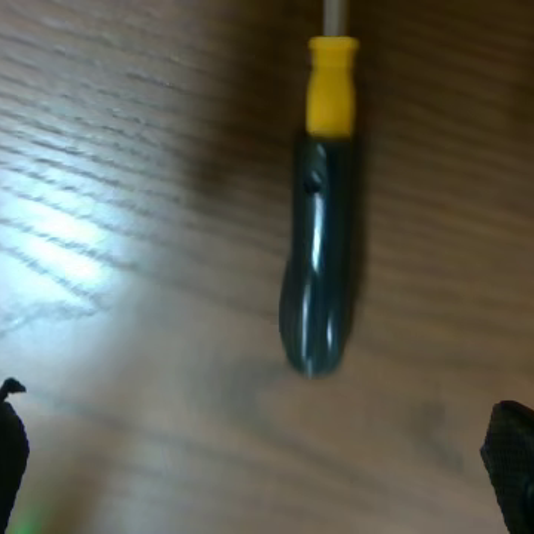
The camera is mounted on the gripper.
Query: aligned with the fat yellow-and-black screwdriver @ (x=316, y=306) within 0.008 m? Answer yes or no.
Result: No.
